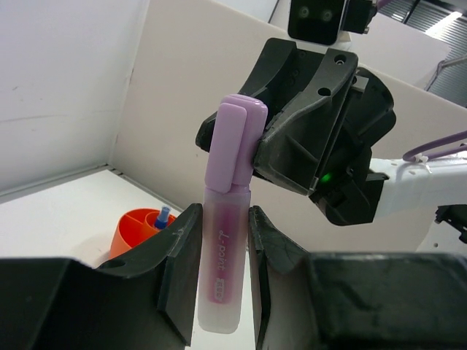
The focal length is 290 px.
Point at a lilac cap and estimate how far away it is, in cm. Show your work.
Location: (235, 142)
Edge pixels: (222, 192), (246, 96)
Apparent span = √((246 − 222)² + (192 − 96)²) = 99 px
Real span ≈ 4.5 cm
Distance = focal length × real span ÷ apparent span = 290 × 4.5 ÷ 99 = 13.2 cm
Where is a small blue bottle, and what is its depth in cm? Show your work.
Location: (162, 217)
Edge pixels: (158, 228), (168, 207)
Apparent span = √((168 − 158)² + (228 − 207)²) = 23 px
Real span ≈ 4.1 cm
Distance = focal length × real span ÷ apparent span = 290 × 4.1 ÷ 23 = 51.7 cm
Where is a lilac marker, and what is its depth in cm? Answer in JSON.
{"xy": [221, 281], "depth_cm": 14.5}
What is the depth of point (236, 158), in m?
0.131
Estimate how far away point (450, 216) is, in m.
0.414
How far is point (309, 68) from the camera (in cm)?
20.0
